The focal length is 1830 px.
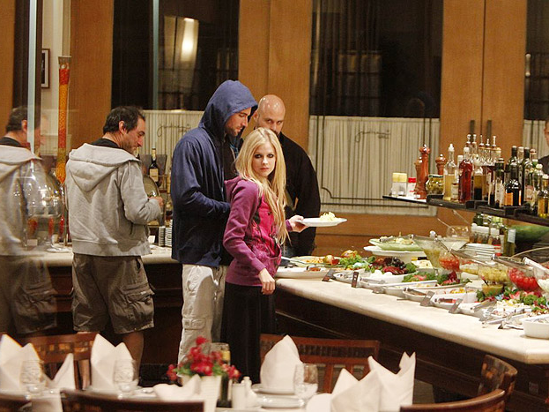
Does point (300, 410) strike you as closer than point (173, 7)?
Yes

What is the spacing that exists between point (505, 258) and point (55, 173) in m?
3.44

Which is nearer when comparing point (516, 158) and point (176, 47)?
point (516, 158)

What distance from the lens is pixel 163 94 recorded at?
1391cm

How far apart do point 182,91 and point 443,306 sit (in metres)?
6.29

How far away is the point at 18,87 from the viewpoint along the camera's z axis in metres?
3.79

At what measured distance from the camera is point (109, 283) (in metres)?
9.76

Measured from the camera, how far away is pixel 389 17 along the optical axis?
545 inches

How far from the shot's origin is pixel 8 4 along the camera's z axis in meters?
3.60

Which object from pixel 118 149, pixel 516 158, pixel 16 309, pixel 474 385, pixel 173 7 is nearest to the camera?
pixel 16 309

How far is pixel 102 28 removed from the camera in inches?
545

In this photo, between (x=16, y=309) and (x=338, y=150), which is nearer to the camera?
(x=16, y=309)

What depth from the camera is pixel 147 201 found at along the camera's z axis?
9.62 meters

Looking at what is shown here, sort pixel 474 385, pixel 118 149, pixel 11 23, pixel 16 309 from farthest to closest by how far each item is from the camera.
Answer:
1. pixel 118 149
2. pixel 474 385
3. pixel 16 309
4. pixel 11 23

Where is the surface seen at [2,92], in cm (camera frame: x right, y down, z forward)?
(-53, -22, 359)

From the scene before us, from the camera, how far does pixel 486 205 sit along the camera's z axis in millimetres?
8563

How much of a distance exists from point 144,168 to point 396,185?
347 cm

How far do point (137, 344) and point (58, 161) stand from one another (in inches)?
62.6

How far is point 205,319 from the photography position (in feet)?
29.6

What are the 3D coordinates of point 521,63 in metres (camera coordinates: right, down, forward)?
(1.88, -1.09, 13.93)

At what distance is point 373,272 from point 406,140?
4.62 metres

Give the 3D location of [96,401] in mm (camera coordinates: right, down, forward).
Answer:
(-458, 503, 4704)

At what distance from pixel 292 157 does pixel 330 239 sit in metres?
1.96
